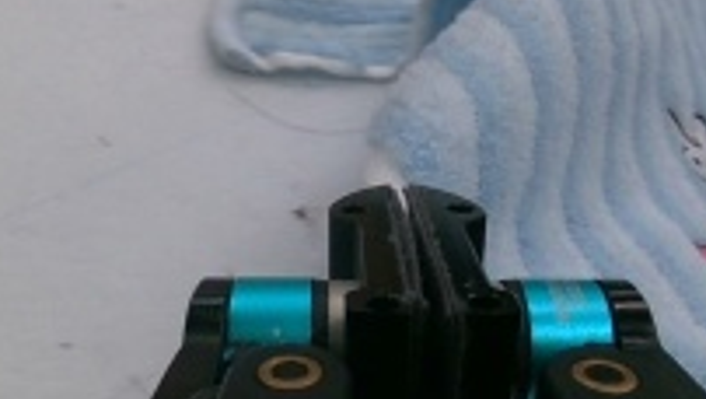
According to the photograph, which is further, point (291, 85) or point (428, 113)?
point (291, 85)

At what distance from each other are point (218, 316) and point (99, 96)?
14.9cm

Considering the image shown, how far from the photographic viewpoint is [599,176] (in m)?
0.20

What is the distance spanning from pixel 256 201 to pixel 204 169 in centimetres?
1.8

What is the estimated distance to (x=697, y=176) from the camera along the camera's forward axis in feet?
0.67

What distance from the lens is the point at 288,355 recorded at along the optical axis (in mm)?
73

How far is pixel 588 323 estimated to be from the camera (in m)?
0.08

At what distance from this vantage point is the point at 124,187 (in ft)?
0.62

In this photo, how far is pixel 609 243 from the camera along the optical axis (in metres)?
0.18

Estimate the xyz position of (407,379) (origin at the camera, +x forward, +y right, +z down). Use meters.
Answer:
(0.080, 0.006, 0.019)

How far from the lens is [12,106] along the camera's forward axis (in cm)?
20.5

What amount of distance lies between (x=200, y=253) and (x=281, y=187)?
0.104 feet

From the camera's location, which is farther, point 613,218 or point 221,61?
point 221,61

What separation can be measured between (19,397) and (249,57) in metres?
0.13

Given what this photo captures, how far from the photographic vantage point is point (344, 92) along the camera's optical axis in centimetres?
23.5

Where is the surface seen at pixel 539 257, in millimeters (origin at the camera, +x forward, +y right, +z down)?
(176, 43, 13)

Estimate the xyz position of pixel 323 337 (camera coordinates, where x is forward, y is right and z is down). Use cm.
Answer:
(8.4, -0.3, 1.5)

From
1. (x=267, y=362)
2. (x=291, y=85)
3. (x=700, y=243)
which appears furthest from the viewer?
(x=291, y=85)

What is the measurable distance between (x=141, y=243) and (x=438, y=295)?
0.11m

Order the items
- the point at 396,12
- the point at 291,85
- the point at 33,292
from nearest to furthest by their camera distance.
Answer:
1. the point at 33,292
2. the point at 291,85
3. the point at 396,12

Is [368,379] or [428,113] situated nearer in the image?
[368,379]

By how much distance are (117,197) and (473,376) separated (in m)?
0.13

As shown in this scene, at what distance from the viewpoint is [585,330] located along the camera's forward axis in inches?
3.23
